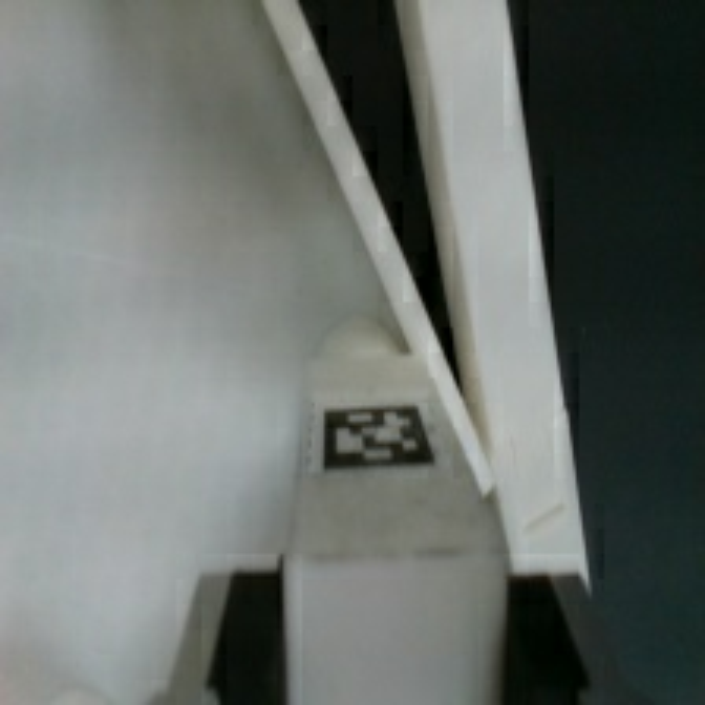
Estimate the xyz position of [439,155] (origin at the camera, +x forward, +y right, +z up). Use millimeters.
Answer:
(124, 20, 27)

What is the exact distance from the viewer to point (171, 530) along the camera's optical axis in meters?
0.155

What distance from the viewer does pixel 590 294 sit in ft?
0.517

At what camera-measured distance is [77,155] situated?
13.9 centimetres

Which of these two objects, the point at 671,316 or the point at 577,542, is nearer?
the point at 577,542

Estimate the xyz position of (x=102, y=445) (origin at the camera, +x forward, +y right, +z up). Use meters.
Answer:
(0.150, -0.076, -0.017)

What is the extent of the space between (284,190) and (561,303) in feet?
0.289

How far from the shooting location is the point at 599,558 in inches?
6.67

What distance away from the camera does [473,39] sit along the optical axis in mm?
119

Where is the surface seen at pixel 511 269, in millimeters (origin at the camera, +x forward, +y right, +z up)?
(127, 39, 11)

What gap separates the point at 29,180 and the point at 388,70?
10.2 centimetres

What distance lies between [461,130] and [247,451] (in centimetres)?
8.3

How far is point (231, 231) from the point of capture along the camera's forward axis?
14.4 cm

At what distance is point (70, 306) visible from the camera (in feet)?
0.471

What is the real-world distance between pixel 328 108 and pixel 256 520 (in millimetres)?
78

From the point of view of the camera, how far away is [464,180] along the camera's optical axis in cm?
12.4

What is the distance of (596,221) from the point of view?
0.155 meters

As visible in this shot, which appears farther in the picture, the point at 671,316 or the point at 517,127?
the point at 671,316

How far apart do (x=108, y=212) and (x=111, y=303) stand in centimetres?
1.5

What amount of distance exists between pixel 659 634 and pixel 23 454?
0.211 m

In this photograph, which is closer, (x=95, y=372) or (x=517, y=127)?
(x=517, y=127)
